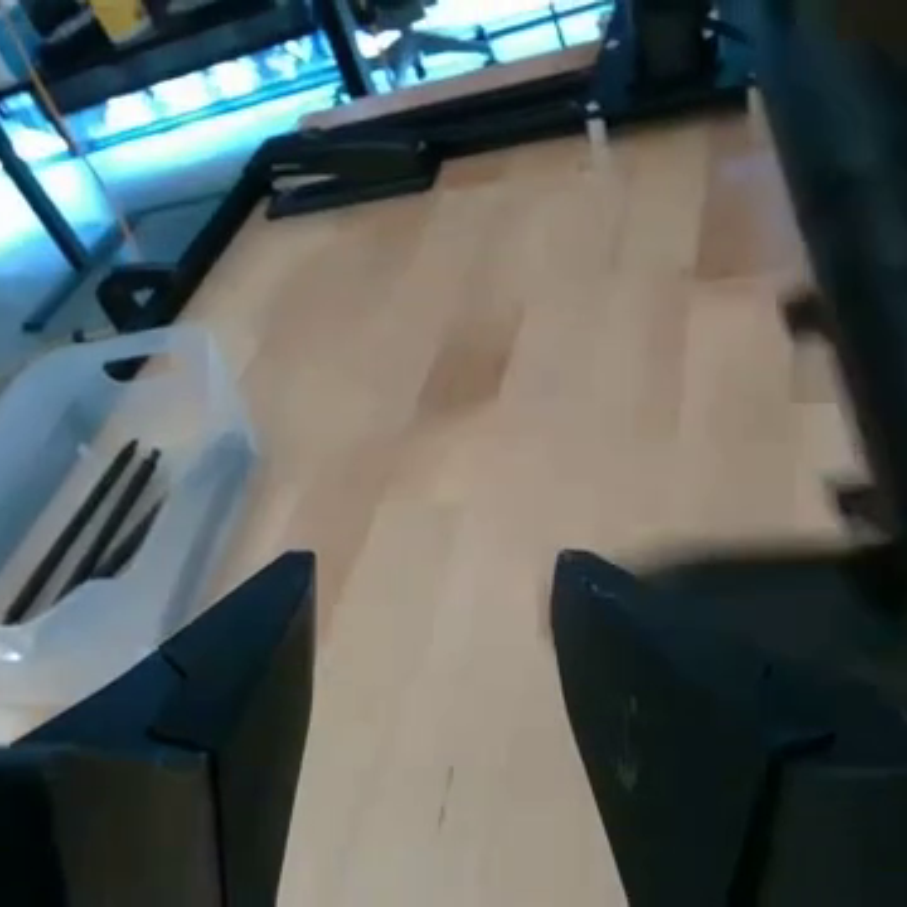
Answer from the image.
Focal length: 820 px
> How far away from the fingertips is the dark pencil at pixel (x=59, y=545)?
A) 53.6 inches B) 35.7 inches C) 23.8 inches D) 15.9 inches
D
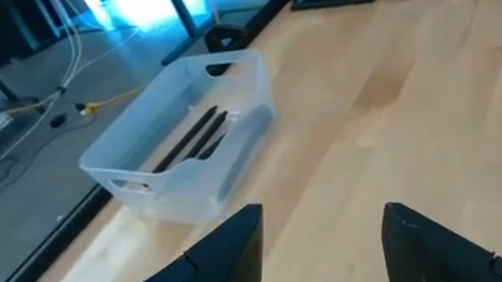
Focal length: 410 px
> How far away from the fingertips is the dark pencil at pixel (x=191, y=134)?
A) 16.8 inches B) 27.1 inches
A
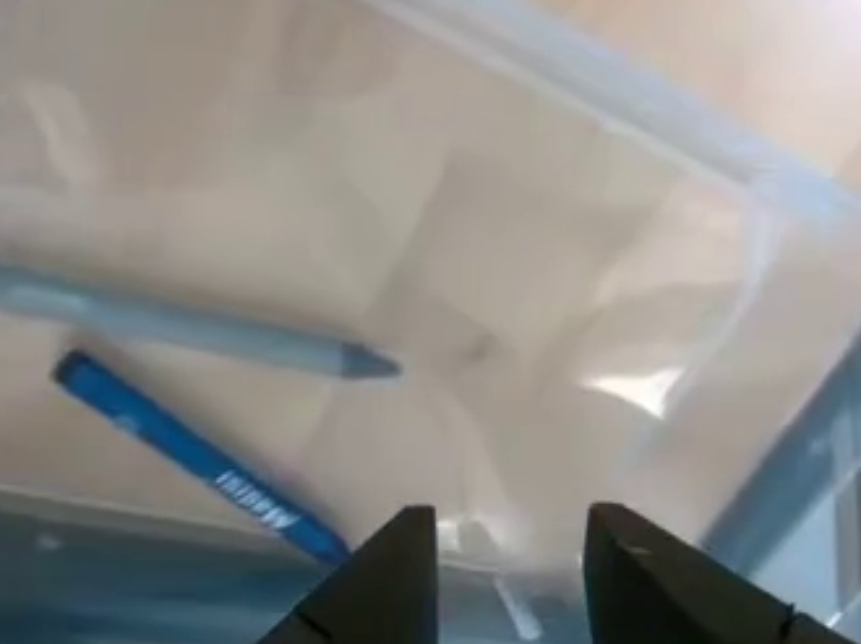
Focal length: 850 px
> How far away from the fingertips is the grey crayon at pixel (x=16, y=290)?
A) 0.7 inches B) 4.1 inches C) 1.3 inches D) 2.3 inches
B
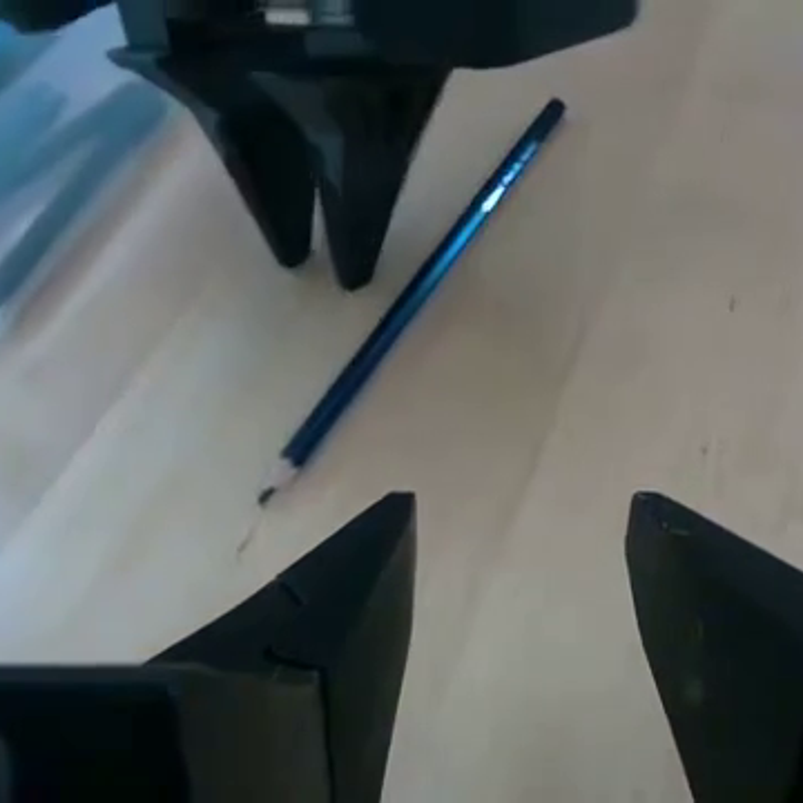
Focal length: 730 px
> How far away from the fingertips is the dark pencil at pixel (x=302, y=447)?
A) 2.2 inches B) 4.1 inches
B
